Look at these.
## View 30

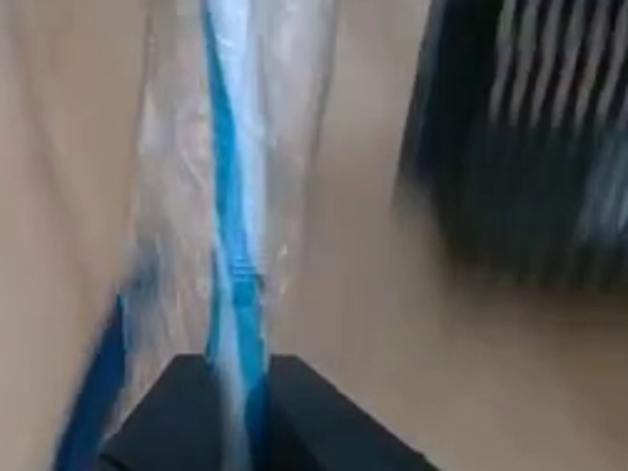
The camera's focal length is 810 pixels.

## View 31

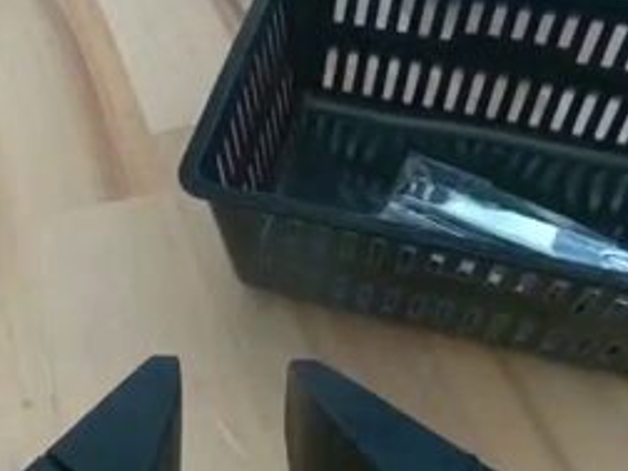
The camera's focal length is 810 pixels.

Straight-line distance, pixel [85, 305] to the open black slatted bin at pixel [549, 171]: 6.1in.
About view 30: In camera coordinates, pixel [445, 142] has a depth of 9.9in.
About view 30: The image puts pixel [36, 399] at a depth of 9.3in.
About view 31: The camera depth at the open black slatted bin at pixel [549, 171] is 11.0in.
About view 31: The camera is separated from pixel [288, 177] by 10.5in.
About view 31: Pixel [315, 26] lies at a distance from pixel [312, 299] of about 3.7in.
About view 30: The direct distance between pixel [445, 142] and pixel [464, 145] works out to 1.3in.
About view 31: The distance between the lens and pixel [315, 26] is 10.7in.
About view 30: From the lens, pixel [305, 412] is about 3.4in away.
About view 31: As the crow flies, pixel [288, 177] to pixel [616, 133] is 4.2in.
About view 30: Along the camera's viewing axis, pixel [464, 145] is 11.1in out.
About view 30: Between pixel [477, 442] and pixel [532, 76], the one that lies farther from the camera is pixel [532, 76].
